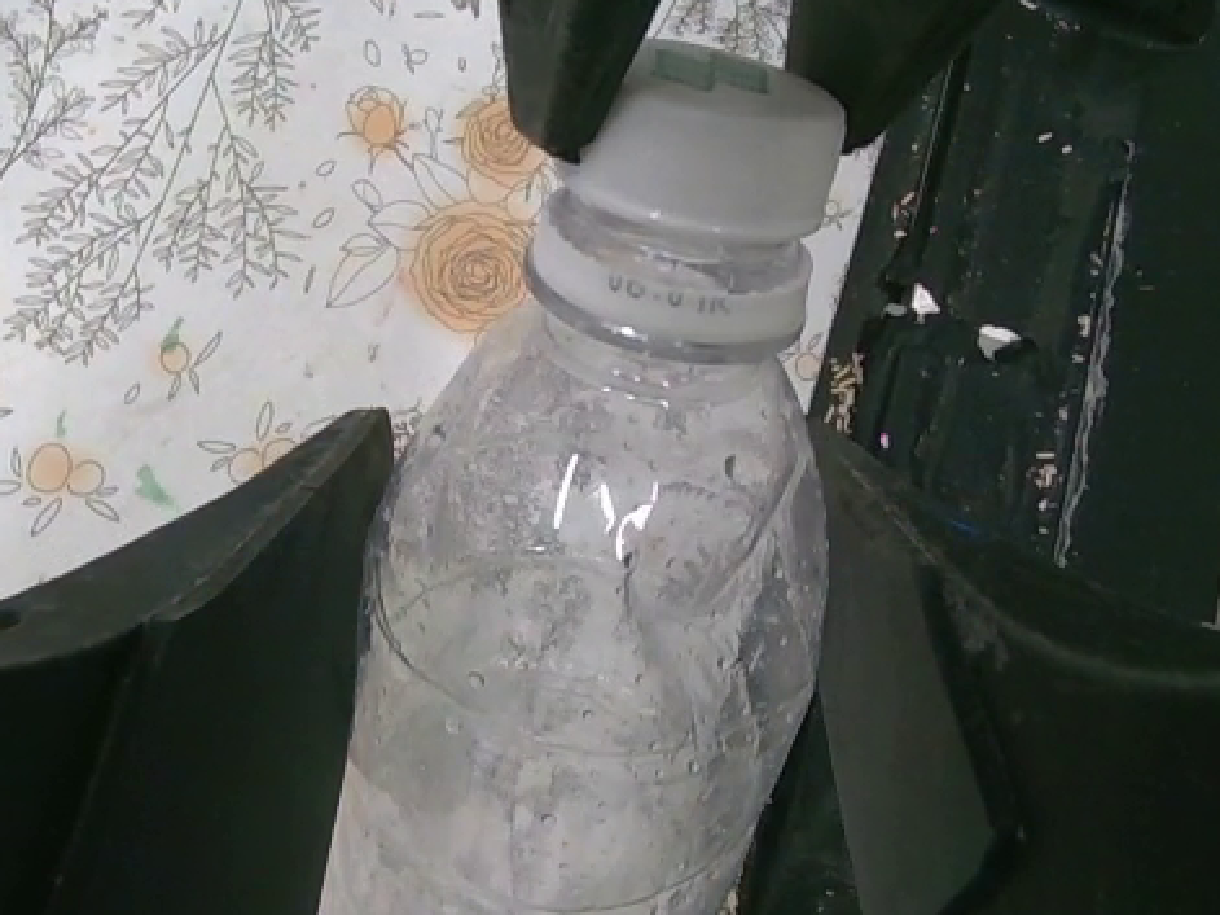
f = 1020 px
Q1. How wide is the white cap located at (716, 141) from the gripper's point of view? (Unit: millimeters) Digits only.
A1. 23

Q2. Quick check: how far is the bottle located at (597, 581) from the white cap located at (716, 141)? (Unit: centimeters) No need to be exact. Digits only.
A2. 5

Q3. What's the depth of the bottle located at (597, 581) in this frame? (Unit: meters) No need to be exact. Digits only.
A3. 0.11

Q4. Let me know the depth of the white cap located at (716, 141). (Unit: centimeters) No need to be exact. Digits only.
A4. 9

